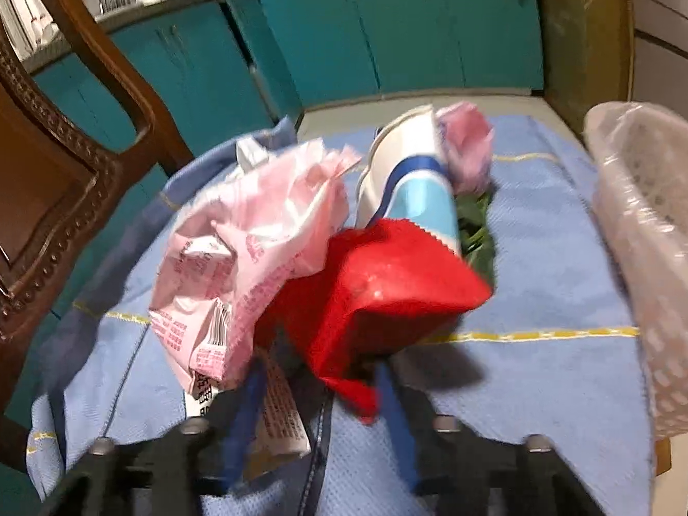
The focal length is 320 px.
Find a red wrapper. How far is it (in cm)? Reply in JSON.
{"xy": [389, 284], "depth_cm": 9.5}
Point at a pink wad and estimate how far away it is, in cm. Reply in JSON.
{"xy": [252, 232], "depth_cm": 10.1}
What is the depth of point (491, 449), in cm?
6.6
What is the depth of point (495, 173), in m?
0.20
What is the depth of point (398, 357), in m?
0.14
